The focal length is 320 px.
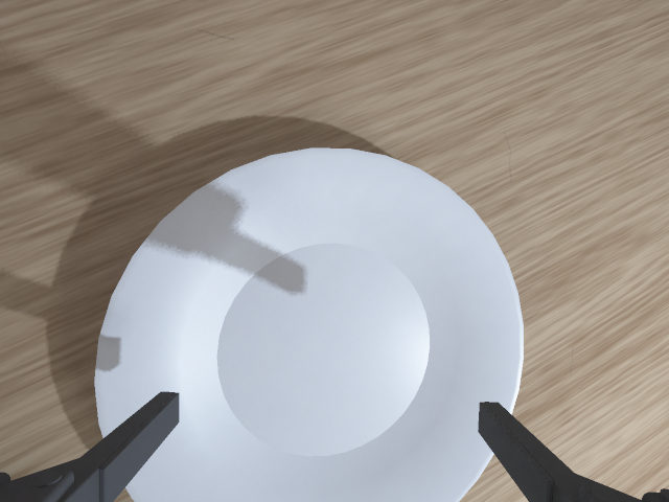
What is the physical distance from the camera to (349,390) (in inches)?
6.74

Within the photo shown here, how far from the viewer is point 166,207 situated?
0.150 meters

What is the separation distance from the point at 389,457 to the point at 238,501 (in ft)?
0.256

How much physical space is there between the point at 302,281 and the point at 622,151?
0.220 metres

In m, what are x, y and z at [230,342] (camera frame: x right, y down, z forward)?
(-0.050, 0.044, 0.156)

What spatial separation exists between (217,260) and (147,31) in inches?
4.22

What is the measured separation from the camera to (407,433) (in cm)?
17.6

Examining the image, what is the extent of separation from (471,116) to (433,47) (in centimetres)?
4.2

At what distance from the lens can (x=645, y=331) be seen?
219 millimetres

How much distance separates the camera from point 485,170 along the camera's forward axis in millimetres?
186

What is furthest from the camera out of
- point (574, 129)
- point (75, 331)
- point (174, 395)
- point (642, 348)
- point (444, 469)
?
point (642, 348)

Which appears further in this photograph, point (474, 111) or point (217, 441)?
point (474, 111)

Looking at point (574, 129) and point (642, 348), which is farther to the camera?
point (642, 348)

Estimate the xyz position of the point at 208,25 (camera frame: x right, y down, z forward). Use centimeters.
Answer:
(-5.8, -10.5, 15.0)

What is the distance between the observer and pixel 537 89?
19.0 centimetres

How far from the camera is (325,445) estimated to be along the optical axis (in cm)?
17.0

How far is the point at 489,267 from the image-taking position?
0.540ft

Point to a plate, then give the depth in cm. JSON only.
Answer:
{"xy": [315, 336], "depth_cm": 16.5}
